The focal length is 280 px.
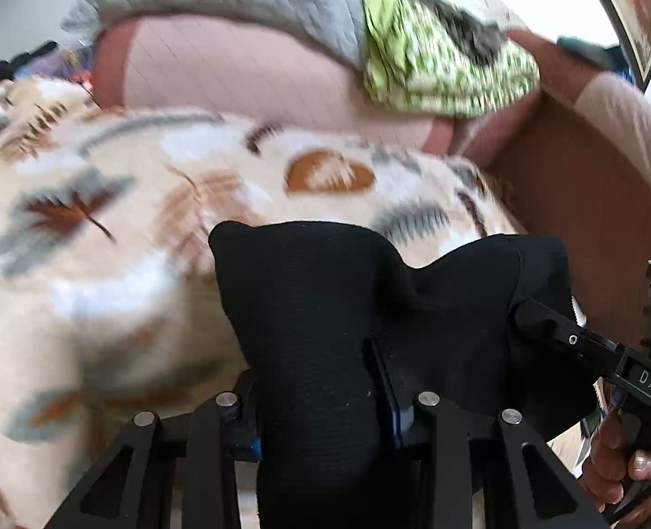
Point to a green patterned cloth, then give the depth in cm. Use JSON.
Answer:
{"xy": [442, 77], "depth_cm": 39.1}

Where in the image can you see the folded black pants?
(323,321)

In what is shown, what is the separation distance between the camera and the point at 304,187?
1.064 ft

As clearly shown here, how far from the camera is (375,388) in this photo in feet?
0.283

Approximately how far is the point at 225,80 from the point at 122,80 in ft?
0.638

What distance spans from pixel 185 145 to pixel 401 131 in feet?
1.409

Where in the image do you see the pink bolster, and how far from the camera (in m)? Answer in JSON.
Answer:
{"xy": [231, 72], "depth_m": 0.381}

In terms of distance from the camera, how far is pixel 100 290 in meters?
0.158

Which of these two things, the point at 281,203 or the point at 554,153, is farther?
the point at 554,153

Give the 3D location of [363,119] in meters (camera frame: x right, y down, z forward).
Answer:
(0.073, -0.282, 0.498)

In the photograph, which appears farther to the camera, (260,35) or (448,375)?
(260,35)

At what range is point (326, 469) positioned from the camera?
0.216 ft

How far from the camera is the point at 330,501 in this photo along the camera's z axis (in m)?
0.060

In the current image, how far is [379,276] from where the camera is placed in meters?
0.128

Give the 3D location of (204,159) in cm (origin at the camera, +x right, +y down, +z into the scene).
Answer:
(-14.1, -12.3, 29.4)

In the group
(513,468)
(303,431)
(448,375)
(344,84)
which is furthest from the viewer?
(344,84)

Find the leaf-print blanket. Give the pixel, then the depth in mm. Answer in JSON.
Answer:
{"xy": [111, 247], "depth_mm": 183}

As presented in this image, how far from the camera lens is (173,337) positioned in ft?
0.537

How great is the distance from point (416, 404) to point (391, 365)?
1.8cm

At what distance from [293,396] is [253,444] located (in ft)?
0.066

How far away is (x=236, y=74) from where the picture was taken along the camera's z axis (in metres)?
0.385
